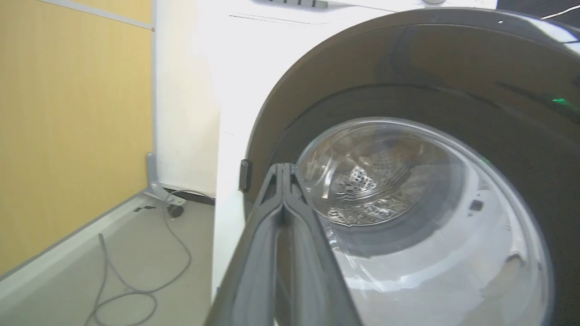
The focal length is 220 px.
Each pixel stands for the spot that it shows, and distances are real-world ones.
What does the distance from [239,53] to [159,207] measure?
37.59 inches

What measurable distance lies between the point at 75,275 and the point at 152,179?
468 millimetres

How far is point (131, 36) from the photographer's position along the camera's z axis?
76.5 centimetres

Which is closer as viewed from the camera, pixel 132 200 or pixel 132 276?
pixel 132 276

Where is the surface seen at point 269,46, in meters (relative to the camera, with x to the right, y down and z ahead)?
(-0.030, -0.178, 0.353)

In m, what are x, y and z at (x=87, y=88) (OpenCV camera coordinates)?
(-0.627, -0.216, 0.663)

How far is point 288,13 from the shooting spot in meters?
0.336

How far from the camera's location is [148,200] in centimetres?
106.7

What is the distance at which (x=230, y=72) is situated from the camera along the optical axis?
374 mm

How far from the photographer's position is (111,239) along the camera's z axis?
2.701 ft

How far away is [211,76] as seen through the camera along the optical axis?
2.947 ft

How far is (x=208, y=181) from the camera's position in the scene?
1.074m

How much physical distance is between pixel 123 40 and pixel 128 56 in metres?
0.055

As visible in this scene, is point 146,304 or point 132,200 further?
point 132,200

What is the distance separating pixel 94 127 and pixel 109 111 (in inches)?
3.07

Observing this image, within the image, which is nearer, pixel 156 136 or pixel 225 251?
pixel 225 251

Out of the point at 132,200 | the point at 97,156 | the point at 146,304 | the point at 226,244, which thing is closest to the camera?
the point at 226,244

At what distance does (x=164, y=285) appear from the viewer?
0.683m

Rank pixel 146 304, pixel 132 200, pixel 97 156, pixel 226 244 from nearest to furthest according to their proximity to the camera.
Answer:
1. pixel 226 244
2. pixel 146 304
3. pixel 97 156
4. pixel 132 200

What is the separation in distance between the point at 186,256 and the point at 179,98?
64.3 centimetres

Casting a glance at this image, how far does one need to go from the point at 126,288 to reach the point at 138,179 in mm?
476

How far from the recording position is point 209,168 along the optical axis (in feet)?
3.435

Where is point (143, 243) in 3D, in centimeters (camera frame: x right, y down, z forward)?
(-55.1, 32.8, 82.7)
